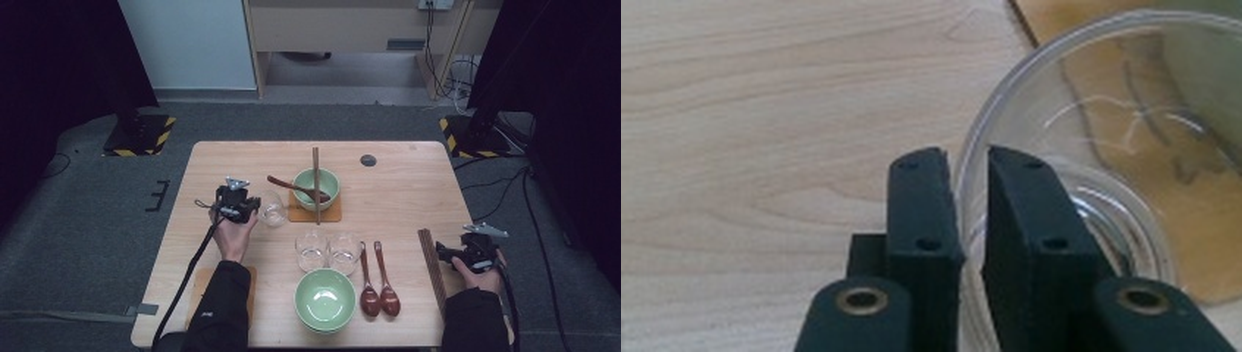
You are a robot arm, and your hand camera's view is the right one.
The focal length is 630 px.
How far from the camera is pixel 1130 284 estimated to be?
0.255 ft

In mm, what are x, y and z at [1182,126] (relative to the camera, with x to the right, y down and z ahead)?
(82, -17, 210)

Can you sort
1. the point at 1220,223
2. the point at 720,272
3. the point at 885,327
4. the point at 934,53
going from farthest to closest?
the point at 934,53 > the point at 1220,223 > the point at 720,272 > the point at 885,327

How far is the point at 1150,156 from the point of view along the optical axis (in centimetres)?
20.4

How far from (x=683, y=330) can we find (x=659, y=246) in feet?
0.084

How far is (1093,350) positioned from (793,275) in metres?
0.114

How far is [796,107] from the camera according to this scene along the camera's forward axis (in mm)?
201

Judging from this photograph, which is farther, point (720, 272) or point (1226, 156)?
point (1226, 156)

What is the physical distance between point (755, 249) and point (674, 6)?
0.327 ft

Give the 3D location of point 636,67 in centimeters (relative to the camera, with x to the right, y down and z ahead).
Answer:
(-9.7, -3.6, 20.1)

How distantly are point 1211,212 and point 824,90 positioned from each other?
12.8 centimetres

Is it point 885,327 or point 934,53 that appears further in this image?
point 934,53

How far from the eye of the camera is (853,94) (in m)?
0.207

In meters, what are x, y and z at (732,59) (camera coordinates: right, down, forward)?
(-0.067, -0.039, 0.208)

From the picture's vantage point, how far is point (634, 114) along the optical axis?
0.192 m

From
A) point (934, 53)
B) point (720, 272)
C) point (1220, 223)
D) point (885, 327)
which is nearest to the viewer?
point (885, 327)

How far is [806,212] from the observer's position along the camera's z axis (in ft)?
0.599

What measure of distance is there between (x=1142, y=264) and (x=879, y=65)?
106 mm

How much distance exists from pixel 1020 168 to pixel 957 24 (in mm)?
133

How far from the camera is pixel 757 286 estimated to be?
0.556ft

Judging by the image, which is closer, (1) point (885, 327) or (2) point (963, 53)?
(1) point (885, 327)

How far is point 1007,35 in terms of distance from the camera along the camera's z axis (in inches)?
9.00

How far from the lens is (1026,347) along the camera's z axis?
82 mm
